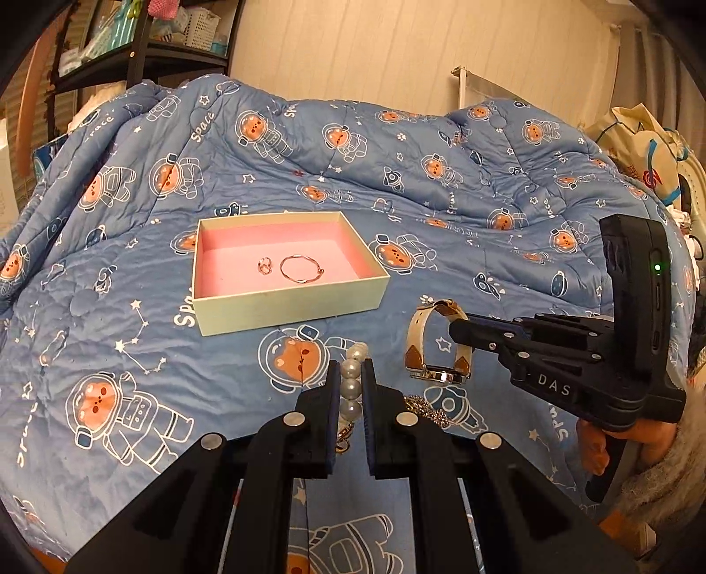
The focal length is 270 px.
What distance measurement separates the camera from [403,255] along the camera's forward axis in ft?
1.322

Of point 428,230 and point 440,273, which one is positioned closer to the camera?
point 440,273

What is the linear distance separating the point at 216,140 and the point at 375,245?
0.365 m

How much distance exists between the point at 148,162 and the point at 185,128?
90mm

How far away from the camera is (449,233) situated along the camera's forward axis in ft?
1.514

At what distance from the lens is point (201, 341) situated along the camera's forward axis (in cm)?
22.5

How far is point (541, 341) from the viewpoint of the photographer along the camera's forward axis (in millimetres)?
162

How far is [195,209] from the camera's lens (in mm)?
395

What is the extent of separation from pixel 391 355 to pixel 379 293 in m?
0.070

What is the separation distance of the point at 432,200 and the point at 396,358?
0.457 meters

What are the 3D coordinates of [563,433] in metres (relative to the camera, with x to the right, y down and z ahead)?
(0.246, 0.158, 0.212)

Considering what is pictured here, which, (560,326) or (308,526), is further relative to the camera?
(560,326)

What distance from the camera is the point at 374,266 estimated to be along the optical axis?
1.006ft

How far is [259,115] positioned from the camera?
1.405ft

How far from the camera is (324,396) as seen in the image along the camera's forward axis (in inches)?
3.44

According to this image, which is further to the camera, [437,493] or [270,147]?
[270,147]

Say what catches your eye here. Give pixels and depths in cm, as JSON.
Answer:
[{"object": "pale green box", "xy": [287, 305], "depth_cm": 25.0}, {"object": "blue quilt", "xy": [133, 353], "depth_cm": 18.9}]

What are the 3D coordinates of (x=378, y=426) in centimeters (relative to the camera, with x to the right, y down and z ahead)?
(0.8, 3.7, 7.2)
